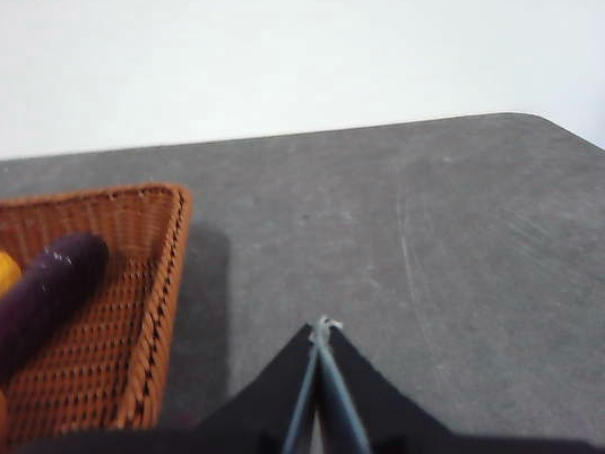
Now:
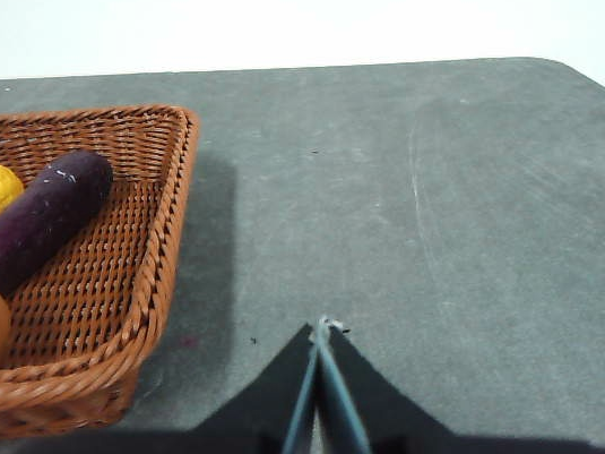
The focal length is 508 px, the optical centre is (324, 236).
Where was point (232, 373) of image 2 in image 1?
hidden
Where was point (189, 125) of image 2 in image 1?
[182, 201]
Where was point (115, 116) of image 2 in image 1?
[110, 195]
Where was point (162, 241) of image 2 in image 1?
[156, 321]
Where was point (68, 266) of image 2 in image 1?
[64, 348]
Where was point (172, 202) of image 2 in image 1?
[166, 278]
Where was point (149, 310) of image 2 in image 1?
[144, 395]
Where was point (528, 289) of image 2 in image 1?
[520, 348]
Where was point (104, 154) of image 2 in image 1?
[100, 233]
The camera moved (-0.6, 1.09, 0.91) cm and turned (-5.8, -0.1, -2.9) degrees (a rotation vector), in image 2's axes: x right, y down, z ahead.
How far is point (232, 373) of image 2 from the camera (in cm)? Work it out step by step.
In image 1: hidden, so can't triangulate
Estimated depth ≈ 26.6 cm
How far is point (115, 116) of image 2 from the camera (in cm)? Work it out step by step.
In image 1: (110, 195)
Lens distortion: small
Corrected for the turn = (110, 195) rotated by (5.8, 0.1, 2.9) degrees = (112, 132)
Parallax in y = 132 − 116 = 16 px
Pixels from centre = 132 − 236 = -104 px
Depth = (focal length × move down − pixels from centre × move ahead) / parallax = (508 × 1.09 − (-104) × 0.91) / 16 = (553.72 − (-94.64)) / 16 = 648.36 / 16 = 40.5 cm
